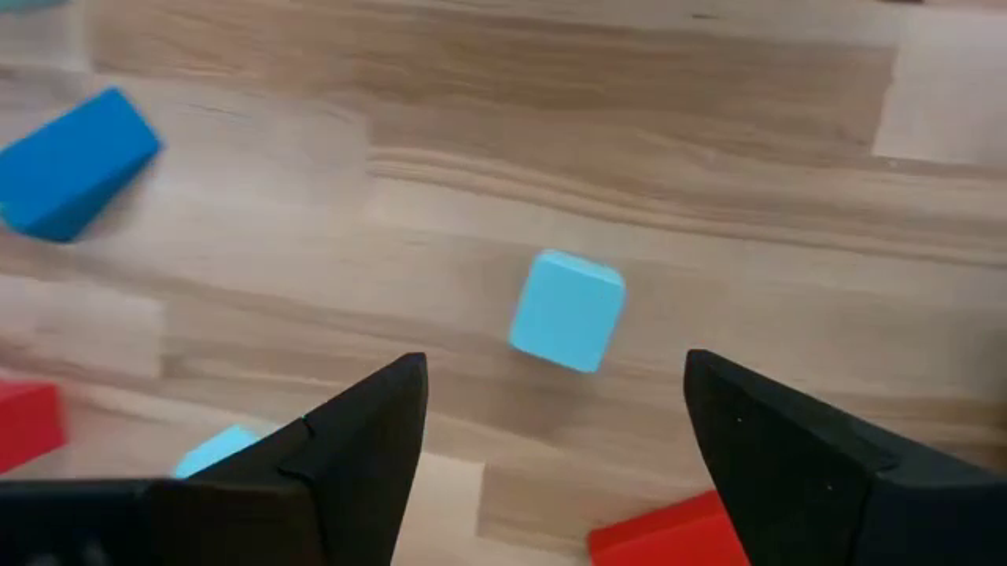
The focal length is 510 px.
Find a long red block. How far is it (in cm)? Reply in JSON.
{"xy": [33, 434], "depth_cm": 21.8}
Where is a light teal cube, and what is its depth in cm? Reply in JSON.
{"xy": [575, 288], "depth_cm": 15.3}
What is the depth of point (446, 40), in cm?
17.7
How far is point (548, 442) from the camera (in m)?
0.20
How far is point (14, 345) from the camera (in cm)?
22.7
